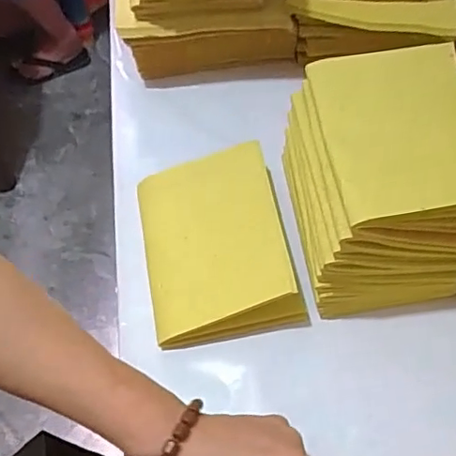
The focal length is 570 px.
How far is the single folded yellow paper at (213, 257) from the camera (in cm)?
45.6
